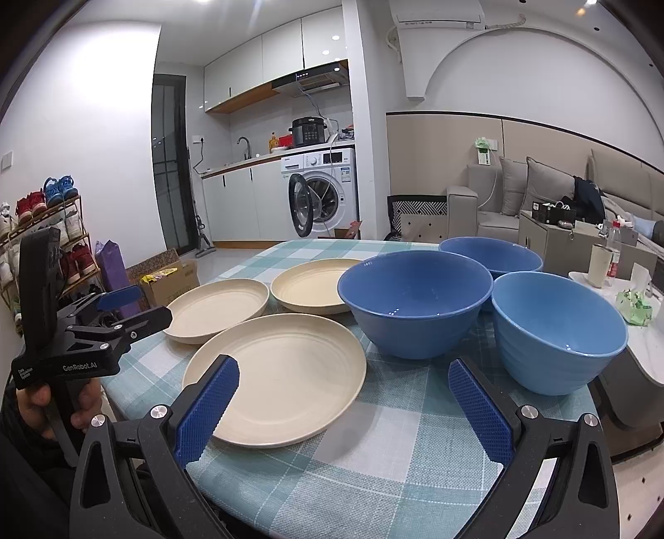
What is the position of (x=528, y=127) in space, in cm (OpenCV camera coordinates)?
(156.9, -135.1, 140.2)

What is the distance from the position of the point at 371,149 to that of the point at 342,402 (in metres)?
1.770

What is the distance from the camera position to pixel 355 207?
71.55 inches

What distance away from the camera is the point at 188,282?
1217 mm

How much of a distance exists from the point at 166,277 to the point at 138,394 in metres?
1.107

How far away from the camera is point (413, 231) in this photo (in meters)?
2.250

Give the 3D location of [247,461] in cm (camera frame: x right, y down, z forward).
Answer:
(-8.0, 14.4, 16.3)

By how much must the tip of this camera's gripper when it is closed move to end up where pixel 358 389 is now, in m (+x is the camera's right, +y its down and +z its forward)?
(0.011, 0.050, 0.073)

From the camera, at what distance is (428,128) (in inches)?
70.59

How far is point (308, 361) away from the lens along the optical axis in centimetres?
26.7

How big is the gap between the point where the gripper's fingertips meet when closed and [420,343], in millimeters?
111

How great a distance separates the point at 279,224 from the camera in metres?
2.215

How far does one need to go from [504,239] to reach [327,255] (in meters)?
1.197

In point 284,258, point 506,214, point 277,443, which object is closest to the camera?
point 277,443

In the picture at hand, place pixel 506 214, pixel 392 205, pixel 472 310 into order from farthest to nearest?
pixel 392 205
pixel 506 214
pixel 472 310

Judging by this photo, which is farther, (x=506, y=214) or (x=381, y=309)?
(x=506, y=214)

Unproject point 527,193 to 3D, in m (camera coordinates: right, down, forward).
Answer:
(1.276, -0.648, 1.341)

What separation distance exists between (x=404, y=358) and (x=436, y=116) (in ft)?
7.371

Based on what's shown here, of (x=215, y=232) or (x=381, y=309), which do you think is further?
(x=215, y=232)

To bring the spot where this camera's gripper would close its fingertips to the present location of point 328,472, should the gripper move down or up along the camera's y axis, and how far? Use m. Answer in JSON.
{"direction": "down", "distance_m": 0.105}

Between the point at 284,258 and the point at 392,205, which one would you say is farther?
the point at 392,205

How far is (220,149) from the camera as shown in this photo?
8.086 feet

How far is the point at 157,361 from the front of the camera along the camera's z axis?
10.91 inches

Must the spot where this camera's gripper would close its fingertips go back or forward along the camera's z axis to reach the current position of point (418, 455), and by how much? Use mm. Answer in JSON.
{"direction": "forward", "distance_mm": 34}

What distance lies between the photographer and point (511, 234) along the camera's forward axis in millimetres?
1244

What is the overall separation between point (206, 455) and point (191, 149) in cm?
298.9

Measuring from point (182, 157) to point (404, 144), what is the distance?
2.248 metres
